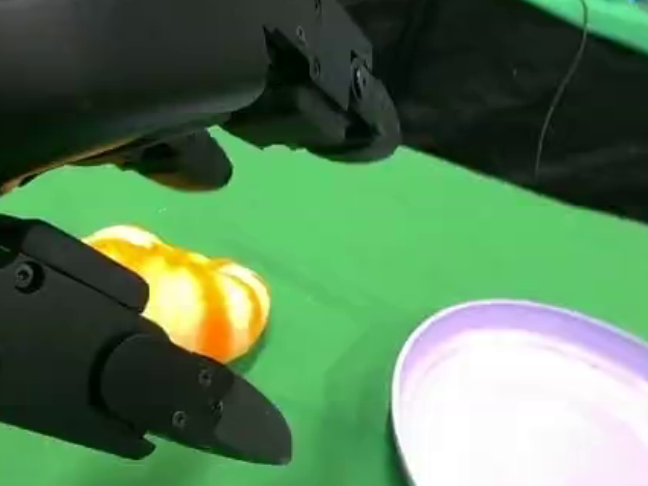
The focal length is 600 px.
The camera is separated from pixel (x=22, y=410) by 8.3 cm.
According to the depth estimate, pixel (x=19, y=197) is 35.5 cm from the camera.
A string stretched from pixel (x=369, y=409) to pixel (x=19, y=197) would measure 24.3 cm.
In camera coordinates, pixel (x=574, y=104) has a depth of 88.7 cm.
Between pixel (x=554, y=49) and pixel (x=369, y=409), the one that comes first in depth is pixel (x=369, y=409).
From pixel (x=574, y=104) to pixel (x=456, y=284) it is 60.6 cm.
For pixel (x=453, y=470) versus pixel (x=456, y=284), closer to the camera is pixel (x=453, y=470).
